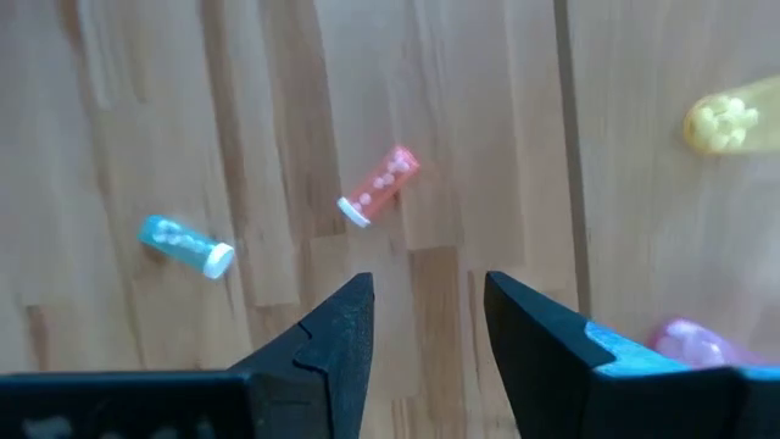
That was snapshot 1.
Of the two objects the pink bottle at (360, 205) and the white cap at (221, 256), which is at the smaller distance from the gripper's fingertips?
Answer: pink bottle
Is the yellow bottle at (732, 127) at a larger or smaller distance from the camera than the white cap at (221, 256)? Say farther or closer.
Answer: closer
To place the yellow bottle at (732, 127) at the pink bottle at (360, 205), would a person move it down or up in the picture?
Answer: down
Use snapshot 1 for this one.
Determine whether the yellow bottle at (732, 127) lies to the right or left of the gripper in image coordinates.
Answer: right
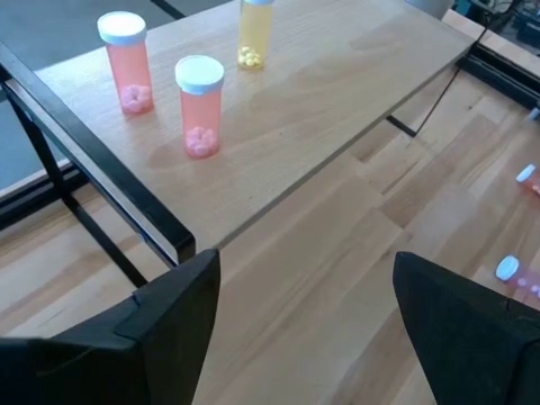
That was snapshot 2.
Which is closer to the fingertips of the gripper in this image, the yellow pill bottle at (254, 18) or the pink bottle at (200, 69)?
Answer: pink bottle
